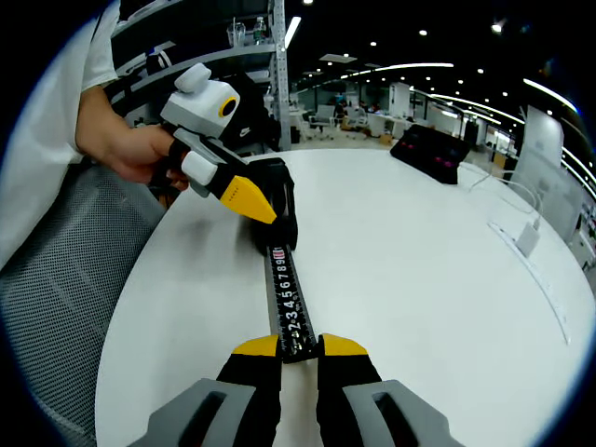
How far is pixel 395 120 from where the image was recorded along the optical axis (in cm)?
359.9

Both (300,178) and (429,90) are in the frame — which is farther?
(429,90)

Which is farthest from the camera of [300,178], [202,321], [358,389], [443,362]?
[300,178]

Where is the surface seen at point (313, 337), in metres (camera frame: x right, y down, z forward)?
(0.008, 0.061, 0.107)

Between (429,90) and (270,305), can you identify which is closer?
(270,305)

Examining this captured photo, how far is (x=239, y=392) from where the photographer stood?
48 mm

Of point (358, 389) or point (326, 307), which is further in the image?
point (326, 307)

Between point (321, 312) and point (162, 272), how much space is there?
0.18 m

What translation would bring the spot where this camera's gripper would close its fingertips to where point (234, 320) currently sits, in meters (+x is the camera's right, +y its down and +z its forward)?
(-0.059, 0.009, 0.022)

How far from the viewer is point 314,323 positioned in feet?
0.48

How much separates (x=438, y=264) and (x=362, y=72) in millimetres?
6291

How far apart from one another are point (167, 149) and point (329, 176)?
0.30m

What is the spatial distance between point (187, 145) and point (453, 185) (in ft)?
1.76

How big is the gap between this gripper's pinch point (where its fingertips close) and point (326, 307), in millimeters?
36

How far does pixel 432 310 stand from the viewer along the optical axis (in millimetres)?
137

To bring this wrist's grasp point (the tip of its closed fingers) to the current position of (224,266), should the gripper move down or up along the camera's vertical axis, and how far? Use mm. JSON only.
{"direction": "up", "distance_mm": 28}

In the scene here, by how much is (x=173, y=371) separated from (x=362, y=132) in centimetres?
517.2

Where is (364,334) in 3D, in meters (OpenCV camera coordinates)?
(0.050, 0.077, 0.133)

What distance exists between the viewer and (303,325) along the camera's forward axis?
11.4cm

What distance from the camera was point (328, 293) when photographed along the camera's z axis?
16.8 centimetres

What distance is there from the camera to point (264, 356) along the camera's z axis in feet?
0.25

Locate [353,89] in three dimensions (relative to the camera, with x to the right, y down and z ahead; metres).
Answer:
(1.538, -4.186, 4.373)

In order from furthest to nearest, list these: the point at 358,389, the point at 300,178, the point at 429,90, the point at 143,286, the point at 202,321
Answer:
1. the point at 429,90
2. the point at 300,178
3. the point at 143,286
4. the point at 202,321
5. the point at 358,389

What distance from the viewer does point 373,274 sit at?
0.597ft

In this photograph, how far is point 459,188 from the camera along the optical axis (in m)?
0.36

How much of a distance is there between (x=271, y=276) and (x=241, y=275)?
0.04 m

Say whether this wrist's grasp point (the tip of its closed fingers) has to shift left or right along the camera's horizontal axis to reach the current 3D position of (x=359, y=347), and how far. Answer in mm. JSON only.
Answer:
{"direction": "right", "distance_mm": 25}
